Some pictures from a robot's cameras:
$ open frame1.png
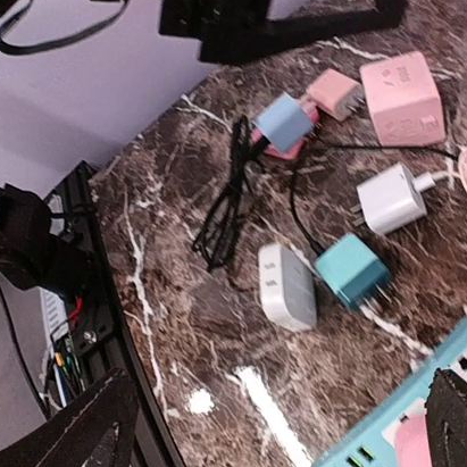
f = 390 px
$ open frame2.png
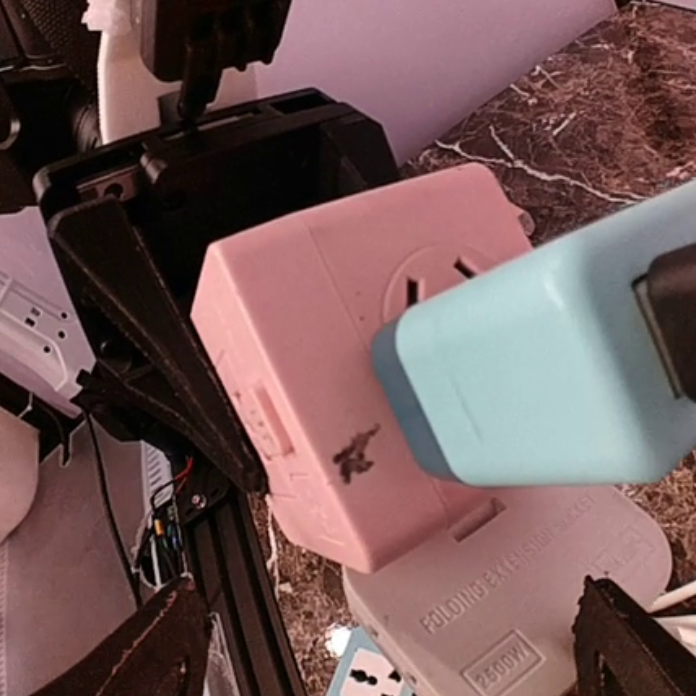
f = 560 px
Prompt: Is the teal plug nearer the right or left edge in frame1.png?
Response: right

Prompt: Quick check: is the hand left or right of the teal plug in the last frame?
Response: left

